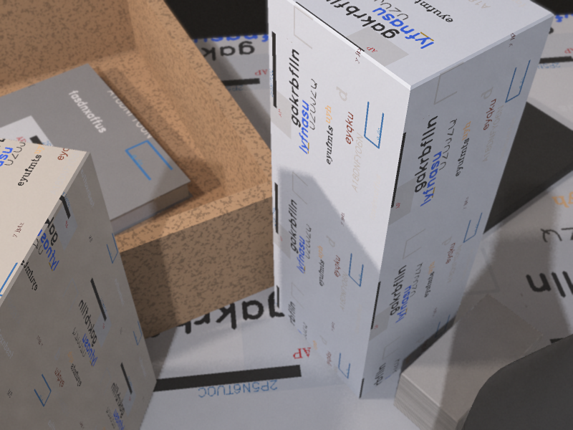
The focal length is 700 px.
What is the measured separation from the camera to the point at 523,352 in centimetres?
33.3

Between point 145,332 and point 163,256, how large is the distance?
5.7 centimetres

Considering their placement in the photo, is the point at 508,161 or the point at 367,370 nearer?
the point at 367,370

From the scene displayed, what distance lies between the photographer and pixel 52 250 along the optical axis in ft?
0.73

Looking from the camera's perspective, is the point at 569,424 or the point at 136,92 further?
the point at 136,92

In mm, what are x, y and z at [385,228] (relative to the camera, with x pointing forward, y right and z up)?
(254, 36, -5)

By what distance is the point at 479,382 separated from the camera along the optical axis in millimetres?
323

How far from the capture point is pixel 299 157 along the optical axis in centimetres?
28.4

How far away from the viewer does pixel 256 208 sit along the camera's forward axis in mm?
344

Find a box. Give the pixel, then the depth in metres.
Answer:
(389, 164), 0.233 metres

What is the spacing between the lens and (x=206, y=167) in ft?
1.50

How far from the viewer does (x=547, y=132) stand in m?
0.47

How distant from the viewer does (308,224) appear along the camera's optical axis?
30.7cm

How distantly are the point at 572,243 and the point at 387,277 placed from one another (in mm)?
191

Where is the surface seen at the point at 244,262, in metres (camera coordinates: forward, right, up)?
(0.371, -0.022, -0.025)

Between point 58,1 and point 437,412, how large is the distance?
373mm

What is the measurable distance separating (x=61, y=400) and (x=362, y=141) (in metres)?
0.14

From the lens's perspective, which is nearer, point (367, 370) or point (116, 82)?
point (367, 370)
